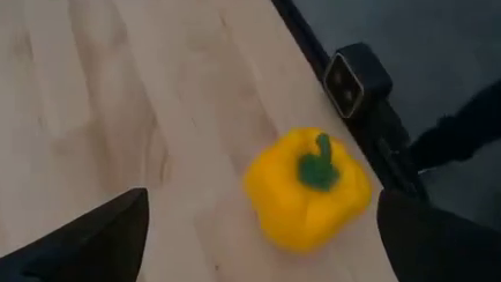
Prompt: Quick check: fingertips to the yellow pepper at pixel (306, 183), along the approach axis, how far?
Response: 10.4 cm

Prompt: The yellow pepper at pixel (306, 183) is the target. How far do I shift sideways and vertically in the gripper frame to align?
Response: right by 3.1 cm / down by 4.2 cm

